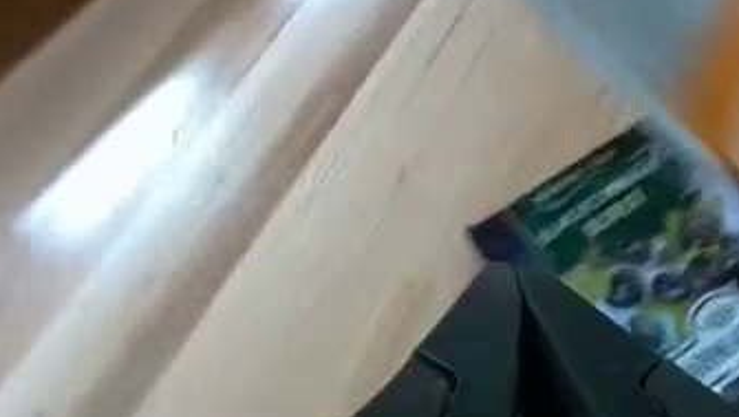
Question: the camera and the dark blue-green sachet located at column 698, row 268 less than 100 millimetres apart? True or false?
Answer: False

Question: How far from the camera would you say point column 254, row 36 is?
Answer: ~265 millimetres

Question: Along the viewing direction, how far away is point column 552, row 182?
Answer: ~185 millimetres

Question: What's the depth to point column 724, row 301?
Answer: ~152 millimetres

